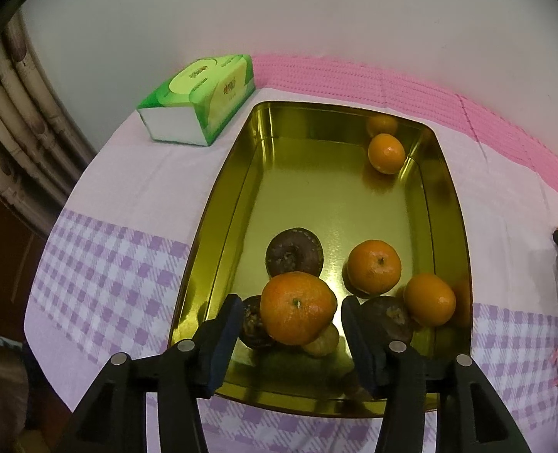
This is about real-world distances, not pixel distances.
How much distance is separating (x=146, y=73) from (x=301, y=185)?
55.1 cm

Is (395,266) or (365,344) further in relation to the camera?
(395,266)

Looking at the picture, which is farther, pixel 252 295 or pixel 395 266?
pixel 252 295

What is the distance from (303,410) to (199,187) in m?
0.20

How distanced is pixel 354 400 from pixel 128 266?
0.21 metres

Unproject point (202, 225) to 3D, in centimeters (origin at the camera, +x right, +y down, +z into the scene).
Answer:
(-4.8, -0.1, 14.2)

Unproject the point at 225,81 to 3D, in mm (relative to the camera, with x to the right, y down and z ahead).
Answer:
(-62, -164, 228)

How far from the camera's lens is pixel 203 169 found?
22.9 cm

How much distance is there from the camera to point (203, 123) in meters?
0.22

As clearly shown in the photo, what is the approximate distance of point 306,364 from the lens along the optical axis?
0.456 ft

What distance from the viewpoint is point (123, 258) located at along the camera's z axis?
0.19 metres

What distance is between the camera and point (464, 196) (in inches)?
7.72

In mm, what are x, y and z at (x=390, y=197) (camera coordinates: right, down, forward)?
(101, -27, 197)

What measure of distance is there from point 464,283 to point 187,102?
0.28 m

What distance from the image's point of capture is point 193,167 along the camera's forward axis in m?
0.23

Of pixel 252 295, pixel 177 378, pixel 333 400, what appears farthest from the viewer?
pixel 252 295

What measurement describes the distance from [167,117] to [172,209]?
11.0cm

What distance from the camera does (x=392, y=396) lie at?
0.05 m

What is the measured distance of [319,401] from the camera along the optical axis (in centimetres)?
12.1

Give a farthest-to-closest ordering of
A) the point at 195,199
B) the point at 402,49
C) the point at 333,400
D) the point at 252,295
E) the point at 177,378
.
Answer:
the point at 402,49 → the point at 195,199 → the point at 252,295 → the point at 333,400 → the point at 177,378

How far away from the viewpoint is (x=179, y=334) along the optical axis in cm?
11.7

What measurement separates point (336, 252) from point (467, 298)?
0.339 ft

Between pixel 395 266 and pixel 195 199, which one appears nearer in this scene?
pixel 395 266
